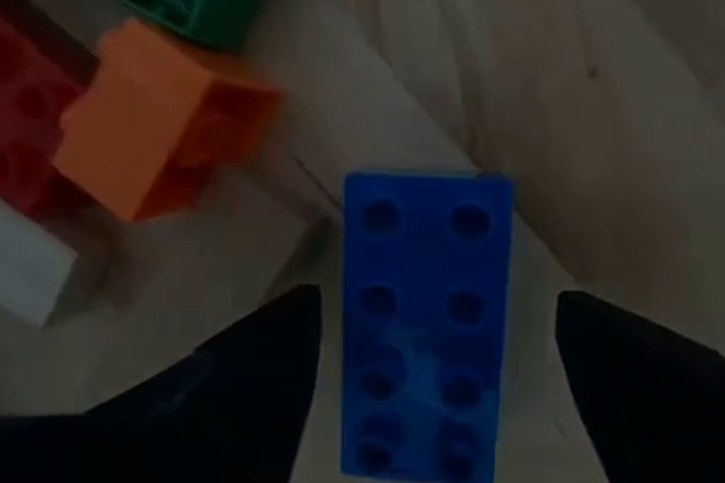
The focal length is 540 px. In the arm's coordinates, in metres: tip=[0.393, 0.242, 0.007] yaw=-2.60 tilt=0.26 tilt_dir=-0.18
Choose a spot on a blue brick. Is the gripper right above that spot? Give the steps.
Blue brick: pixel (423, 329)
Going straight down, the gripper lands at: (447, 306)
Offset right in the picture ~ -0.004 m
Offset up in the picture ~ -0.002 m
Picture right, in the arm's axes = (cos(yaw), sin(yaw)) = (cos(-2.60), sin(-2.60)) = (-0.857, -0.516)
Picture up, in the arm's axes = (-sin(yaw), cos(yaw)) = (0.516, -0.857)
Move = offset right * picture right + offset up * picture up = -0.004 * (-0.857, -0.516) + (-0.002) * (0.516, -0.857) = (0.002, 0.004) m
Target = tip + move = (0.393, 0.242) + (0.002, 0.004) = (0.395, 0.246) m
Length of the move = sqrt(0.002**2 + 0.004**2) = 0.004 m
Lined up (within 0.02 m)? 0.004 < 0.02, so yes
